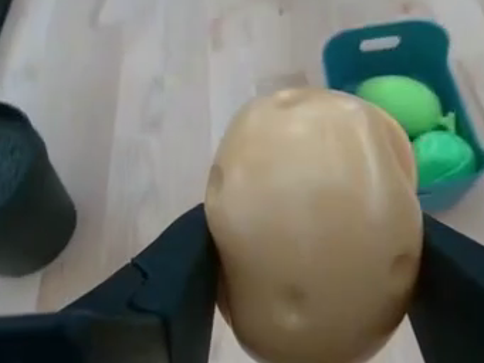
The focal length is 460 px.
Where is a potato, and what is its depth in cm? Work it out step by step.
Pixel: (314, 230)
Opposite edges: (215, 245), (422, 216)
Span in pixels = sqrt((422 - 215)^2 + (245 - 216)^2) = 209 px
Physical span ≈ 3.9 cm
Depth = focal length * physical span / span in pixels = 460 * 3.9 / 209 = 8.6 cm
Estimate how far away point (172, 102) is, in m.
0.45
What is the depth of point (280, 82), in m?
0.44
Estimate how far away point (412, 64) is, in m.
0.40
